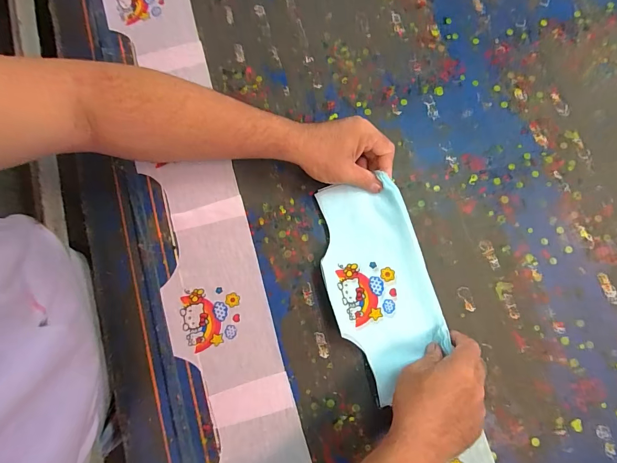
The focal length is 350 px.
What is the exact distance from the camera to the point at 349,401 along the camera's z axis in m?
0.443

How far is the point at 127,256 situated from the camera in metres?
0.486

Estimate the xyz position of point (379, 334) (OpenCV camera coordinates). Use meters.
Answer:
(0.090, 0.131, 0.443)

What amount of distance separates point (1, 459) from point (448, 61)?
670mm

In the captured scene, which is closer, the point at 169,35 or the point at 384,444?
the point at 384,444

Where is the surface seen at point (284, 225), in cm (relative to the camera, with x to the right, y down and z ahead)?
(-3.3, -0.8, 48.9)

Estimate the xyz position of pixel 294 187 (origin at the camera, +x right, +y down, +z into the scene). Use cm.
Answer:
(-2.1, -6.3, 49.9)

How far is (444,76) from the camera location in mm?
533

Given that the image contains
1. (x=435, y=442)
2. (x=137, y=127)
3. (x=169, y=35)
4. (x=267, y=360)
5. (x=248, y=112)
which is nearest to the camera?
(x=435, y=442)

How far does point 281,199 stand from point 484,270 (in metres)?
0.295

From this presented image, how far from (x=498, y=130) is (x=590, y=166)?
0.451ft

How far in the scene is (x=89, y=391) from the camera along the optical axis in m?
0.362

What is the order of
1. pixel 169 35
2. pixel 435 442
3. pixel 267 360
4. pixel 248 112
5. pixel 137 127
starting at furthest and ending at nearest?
1. pixel 169 35
2. pixel 267 360
3. pixel 248 112
4. pixel 137 127
5. pixel 435 442

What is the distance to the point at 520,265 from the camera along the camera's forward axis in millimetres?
474

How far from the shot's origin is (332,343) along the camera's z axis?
0.458 meters

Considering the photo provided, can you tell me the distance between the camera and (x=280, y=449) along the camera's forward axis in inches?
17.08

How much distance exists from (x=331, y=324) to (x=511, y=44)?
19.94 inches

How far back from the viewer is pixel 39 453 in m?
0.272

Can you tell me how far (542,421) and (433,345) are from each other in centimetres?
16.8

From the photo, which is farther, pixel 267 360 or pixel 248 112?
pixel 267 360

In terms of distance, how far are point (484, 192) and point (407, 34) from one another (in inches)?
10.83

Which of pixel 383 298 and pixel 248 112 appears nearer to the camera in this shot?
pixel 248 112

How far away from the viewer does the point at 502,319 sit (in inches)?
18.10
